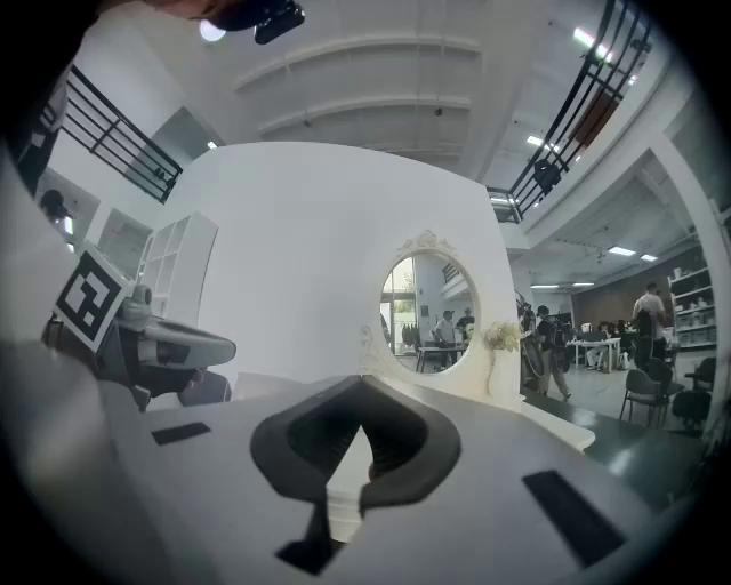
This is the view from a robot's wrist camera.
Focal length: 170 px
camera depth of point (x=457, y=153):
322.8 centimetres.
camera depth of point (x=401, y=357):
74.7 centimetres.
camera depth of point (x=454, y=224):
85.4 centimetres.
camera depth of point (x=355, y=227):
91.1 centimetres.
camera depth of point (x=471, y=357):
65.5 centimetres.
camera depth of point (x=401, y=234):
87.2 centimetres.
